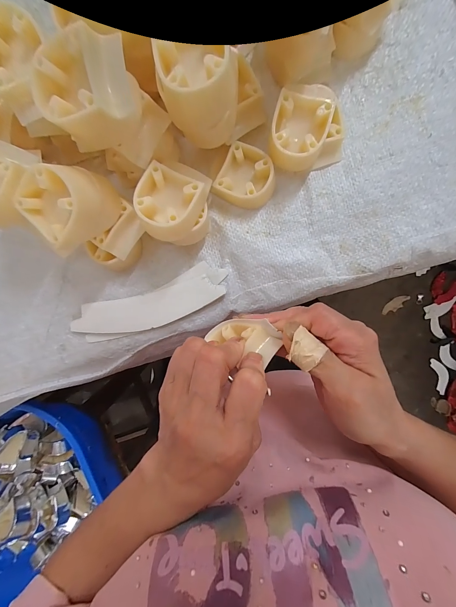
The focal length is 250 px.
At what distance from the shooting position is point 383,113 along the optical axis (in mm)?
231

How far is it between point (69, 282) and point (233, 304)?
0.169 m

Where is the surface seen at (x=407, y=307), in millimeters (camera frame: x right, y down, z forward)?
(660, 14, 922)

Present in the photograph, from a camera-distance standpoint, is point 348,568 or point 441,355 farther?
point 441,355

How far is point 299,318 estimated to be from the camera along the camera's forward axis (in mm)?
173

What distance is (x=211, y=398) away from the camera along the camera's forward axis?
0.464ft

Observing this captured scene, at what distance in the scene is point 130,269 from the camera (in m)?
0.254

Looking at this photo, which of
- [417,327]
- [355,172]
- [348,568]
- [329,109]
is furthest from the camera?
[417,327]

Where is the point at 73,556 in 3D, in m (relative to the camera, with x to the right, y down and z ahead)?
(-0.121, 0.199, 0.197)

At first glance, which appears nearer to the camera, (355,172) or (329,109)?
(329,109)

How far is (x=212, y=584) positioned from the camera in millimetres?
139

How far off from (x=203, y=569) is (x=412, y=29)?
446 mm

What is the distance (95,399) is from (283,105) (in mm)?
668

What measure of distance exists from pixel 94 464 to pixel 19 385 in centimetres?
20.7

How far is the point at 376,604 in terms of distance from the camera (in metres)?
0.124

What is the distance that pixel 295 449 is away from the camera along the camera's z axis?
20.7 cm

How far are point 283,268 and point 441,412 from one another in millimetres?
1116

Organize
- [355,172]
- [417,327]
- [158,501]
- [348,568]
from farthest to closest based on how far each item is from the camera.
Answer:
[417,327] → [355,172] → [158,501] → [348,568]

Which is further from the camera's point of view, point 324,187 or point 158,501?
point 324,187

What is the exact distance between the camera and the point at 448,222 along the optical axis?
0.228 metres

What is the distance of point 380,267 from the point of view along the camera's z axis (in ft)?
0.780

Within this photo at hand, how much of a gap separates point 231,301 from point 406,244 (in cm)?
17.1

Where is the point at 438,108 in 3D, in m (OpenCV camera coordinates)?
(0.190, -0.176, 0.226)
